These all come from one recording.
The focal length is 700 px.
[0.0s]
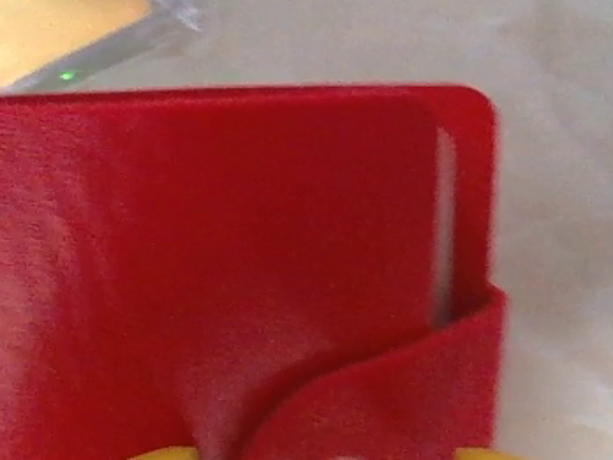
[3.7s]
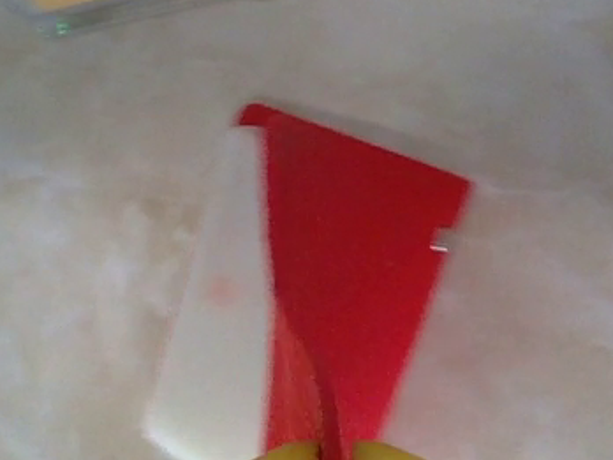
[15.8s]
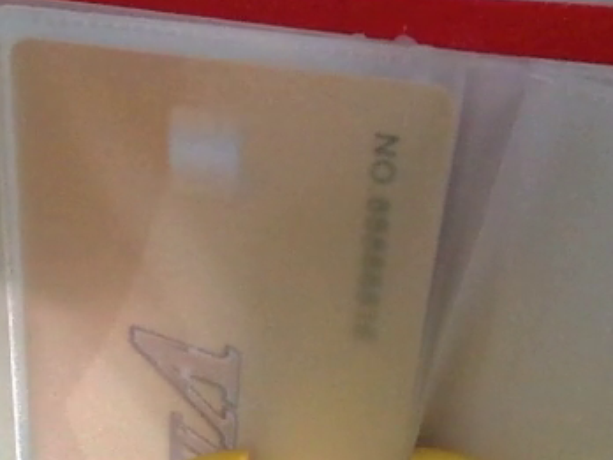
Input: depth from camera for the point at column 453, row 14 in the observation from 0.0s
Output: 14.4 cm
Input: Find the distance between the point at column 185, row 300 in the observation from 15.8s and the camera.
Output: 8.8 cm
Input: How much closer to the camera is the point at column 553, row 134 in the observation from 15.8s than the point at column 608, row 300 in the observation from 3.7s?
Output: 9.3 cm
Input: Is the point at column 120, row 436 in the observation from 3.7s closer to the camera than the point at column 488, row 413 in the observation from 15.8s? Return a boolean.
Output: False
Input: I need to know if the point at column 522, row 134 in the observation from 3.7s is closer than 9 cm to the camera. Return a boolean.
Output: False
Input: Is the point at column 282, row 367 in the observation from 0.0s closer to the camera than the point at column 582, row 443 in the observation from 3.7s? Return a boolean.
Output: True
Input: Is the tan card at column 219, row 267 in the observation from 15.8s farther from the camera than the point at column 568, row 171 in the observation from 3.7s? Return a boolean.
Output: False
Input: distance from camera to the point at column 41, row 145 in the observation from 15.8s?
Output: 8.8 cm
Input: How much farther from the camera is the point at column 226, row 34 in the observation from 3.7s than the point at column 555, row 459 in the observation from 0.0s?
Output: 8.0 cm
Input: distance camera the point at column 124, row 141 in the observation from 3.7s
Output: 23.4 cm
